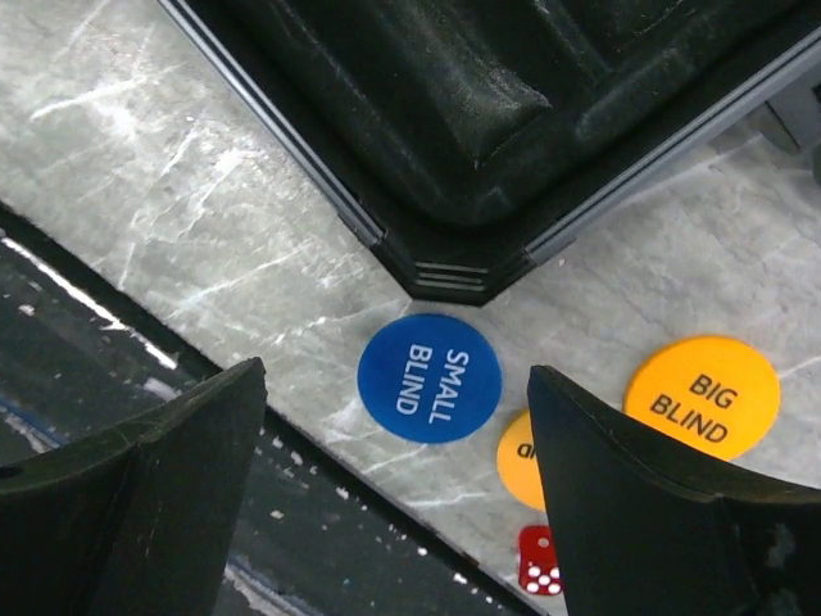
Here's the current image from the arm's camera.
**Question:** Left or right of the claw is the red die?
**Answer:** right

